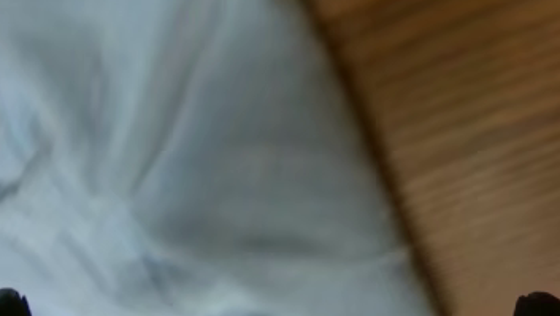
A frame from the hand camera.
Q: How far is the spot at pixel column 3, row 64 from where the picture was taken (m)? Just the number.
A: 0.182
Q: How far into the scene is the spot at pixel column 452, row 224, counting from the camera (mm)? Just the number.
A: 191
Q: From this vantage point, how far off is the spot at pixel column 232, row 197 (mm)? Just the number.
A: 197
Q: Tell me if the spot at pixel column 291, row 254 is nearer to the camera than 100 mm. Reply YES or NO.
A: NO
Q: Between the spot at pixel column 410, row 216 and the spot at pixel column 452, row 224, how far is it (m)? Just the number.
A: 0.016
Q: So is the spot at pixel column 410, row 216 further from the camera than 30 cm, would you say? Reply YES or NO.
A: NO
